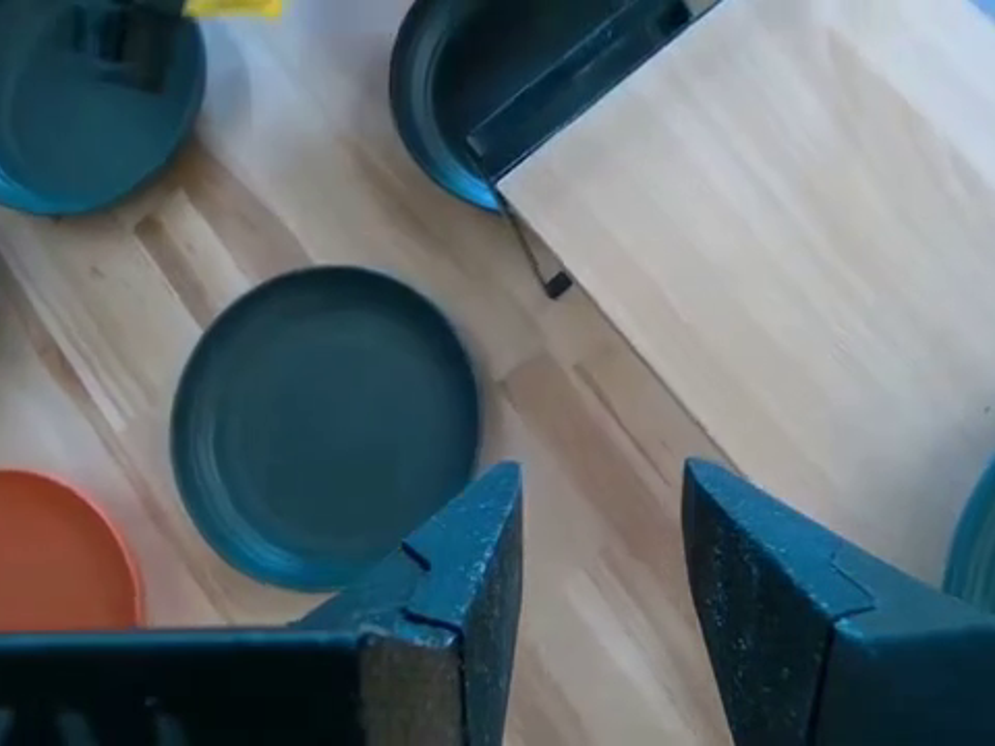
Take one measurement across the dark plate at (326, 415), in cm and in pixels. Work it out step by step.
True span ≈ 19.8 cm
Edge pixels: (199, 528), (440, 313)
Span in the image = sqrt((440 - 199)^2 + (528 - 313)^2) = 323 px
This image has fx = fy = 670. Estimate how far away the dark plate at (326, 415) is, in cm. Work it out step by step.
Depth = focal length * true span / span in the image = 670 * 19.8 / 323 = 41.1 cm
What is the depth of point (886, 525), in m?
0.248
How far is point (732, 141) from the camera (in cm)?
27.5
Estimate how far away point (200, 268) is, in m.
0.456
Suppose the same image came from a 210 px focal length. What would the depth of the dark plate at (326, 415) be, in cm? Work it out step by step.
Depth = focal length * true span / span in the image = 210 * 19.8 / 323 = 12.9 cm
